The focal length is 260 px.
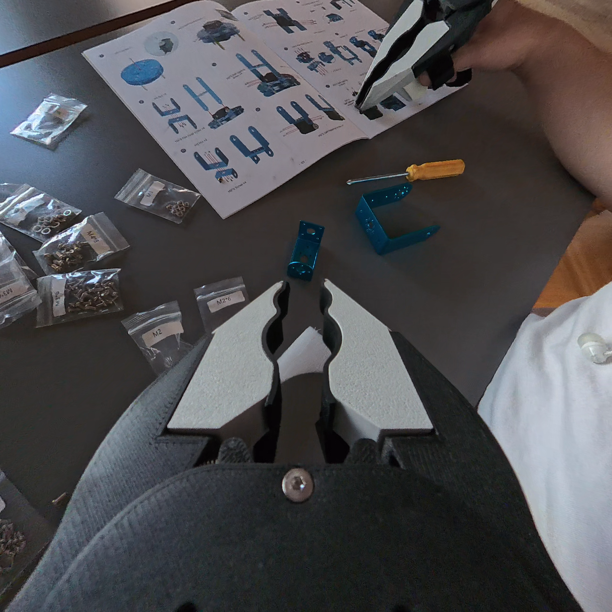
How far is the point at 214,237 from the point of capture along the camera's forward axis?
0.238 m

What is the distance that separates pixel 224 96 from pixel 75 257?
0.235 meters

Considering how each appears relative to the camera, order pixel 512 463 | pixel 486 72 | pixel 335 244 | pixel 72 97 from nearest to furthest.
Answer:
1. pixel 512 463
2. pixel 335 244
3. pixel 72 97
4. pixel 486 72

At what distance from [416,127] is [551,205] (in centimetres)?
18.7

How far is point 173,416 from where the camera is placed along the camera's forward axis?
67 millimetres

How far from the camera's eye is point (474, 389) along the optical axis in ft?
0.718

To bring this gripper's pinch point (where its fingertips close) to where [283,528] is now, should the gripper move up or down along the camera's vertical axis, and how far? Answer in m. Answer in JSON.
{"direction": "down", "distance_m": 0.053}

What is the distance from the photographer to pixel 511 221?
291 mm

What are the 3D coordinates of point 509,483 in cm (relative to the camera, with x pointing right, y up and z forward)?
(4.2, -3.7, 5.4)

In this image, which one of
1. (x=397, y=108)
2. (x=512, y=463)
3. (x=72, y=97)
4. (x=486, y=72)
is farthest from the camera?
(x=486, y=72)

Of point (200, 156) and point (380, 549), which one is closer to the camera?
point (380, 549)

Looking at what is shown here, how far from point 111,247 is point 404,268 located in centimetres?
26.6

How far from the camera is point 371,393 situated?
0.072 metres

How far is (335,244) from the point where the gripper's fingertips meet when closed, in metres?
0.113

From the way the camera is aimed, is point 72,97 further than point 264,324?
Yes

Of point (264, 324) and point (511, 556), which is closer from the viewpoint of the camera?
point (511, 556)

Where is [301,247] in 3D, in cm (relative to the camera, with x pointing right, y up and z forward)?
(-0.4, 5.5, 24.5)

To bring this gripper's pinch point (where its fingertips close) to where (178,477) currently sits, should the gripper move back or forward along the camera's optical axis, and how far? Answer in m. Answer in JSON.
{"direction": "back", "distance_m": 0.101}

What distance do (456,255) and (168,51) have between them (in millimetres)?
409

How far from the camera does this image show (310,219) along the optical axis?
25.9 cm

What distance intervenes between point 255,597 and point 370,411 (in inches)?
1.64

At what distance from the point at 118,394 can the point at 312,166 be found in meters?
0.278

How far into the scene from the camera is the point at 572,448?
15.8cm

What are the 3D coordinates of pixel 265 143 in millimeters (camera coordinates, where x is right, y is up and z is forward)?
(-44, 176, 278)

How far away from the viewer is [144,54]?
0.998ft

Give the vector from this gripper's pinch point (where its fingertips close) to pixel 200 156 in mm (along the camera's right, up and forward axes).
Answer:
(-109, 142, 115)

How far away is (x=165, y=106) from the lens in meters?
0.284
